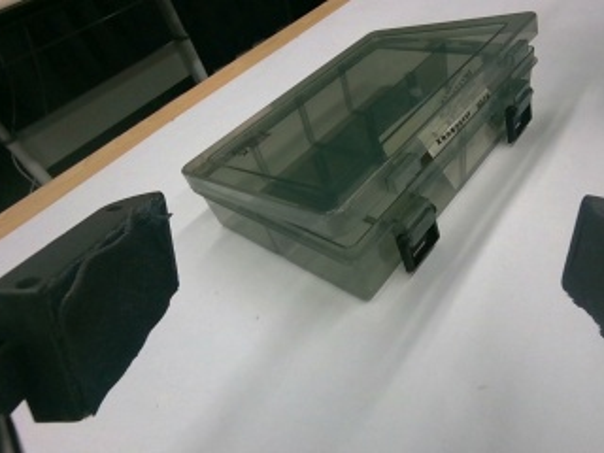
Question: ok so pixel column 487, row 57 and pixel column 250, row 127, which one is further away from the camera in this shot
Answer: pixel column 250, row 127

Question: ok so pixel column 95, row 329 and pixel column 133, row 72, which one is further away from the camera in this shot
Answer: pixel column 133, row 72

Question: ok so pixel column 544, row 176 and pixel column 61, row 33, which one is further away from the camera in this shot
Answer: pixel column 61, row 33

Question: Pixel column 53, row 53 is how far from the camera? Answer in centimeters. Round it. Leave out the unit.
Answer: 161

Question: How far is pixel column 61, row 33 to pixel column 250, row 127? Answer in centimeters. Round it. Leave out the unit.
Answer: 172

Question: Compute the norm of the vector from pixel column 487, row 57 to pixel column 95, row 329. Answer in centimeters. Round it. Leave out the unit.
Answer: 23

